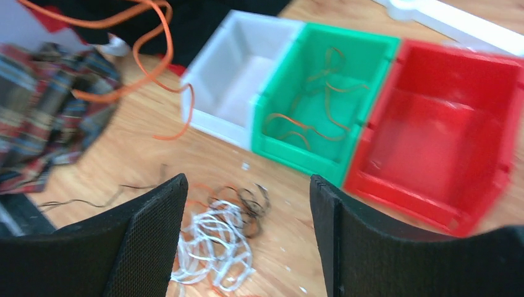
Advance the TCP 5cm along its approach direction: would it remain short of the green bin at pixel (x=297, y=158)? yep
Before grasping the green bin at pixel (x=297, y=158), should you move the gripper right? yep
